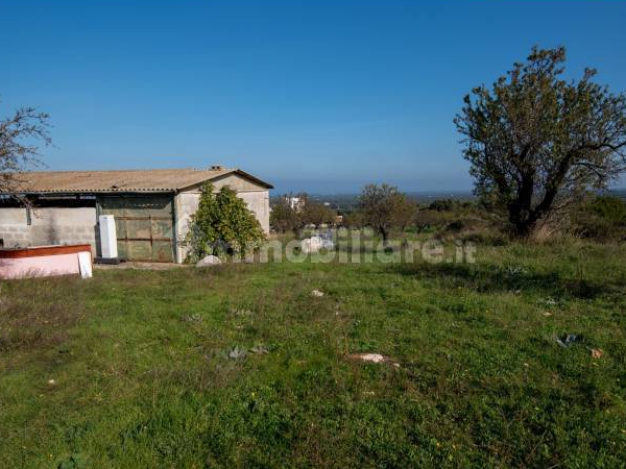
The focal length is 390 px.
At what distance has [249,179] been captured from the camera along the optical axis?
61.7 ft

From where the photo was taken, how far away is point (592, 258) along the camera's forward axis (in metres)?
10.7

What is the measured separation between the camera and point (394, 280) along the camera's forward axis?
976 centimetres

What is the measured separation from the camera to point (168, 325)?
6743 mm

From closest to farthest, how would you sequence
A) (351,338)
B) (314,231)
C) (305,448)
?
(305,448) < (351,338) < (314,231)

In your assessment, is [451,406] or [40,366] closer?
[451,406]

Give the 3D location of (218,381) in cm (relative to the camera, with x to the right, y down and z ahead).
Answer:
(-113, 177, 464)

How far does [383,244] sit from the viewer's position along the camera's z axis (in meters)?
18.0

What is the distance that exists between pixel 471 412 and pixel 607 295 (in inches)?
228

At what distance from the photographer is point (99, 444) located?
357 centimetres

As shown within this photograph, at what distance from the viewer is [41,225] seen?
1571 centimetres

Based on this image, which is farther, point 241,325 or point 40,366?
point 241,325

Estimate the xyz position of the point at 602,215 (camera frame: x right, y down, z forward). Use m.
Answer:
(13.50, -0.89, 17.84)

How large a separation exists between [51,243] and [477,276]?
15681 mm

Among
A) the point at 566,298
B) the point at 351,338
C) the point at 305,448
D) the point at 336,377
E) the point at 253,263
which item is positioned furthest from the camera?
the point at 253,263

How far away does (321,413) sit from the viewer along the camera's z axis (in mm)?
4030

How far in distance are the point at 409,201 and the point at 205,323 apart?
21432mm

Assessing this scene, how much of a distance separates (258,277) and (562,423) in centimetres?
814

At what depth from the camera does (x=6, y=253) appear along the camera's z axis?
34.5ft

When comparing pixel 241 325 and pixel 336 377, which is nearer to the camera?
pixel 336 377

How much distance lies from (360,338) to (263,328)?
1.63 m

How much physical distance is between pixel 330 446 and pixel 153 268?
458 inches

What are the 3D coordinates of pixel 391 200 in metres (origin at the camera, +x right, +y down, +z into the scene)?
(4.74, -2.03, 23.24)
